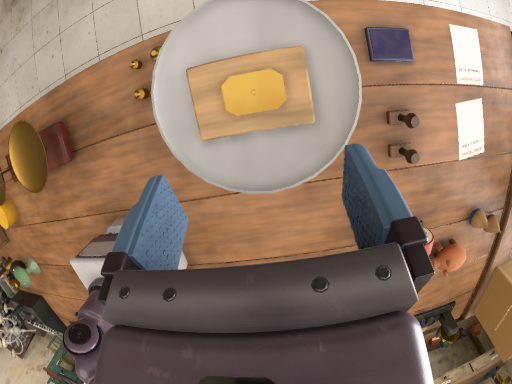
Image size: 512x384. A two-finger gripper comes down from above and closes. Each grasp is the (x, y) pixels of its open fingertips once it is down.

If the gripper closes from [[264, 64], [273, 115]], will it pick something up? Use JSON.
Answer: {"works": false, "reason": "too_narrow"}

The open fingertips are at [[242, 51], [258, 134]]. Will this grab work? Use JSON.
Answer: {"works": true}

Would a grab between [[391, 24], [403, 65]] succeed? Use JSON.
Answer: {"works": true}

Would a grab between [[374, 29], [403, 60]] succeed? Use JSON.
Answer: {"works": false, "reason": "too_narrow"}

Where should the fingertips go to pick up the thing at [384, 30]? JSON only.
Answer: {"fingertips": [[385, 23], [392, 66]]}

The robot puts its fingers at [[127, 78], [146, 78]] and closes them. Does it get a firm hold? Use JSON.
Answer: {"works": false, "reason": "misses"}

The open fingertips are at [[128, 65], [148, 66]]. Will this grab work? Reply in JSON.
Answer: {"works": true}

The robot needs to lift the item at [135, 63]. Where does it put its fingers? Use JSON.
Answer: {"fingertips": [[137, 53], [139, 76]]}

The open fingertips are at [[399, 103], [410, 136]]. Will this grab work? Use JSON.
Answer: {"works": true}

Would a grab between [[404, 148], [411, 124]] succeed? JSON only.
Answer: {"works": false, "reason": "finger_hits_object"}

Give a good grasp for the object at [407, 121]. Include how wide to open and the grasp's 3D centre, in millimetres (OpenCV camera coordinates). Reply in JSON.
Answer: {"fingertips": [[403, 131], [408, 106]], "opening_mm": 50, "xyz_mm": [285, -138, 386]}

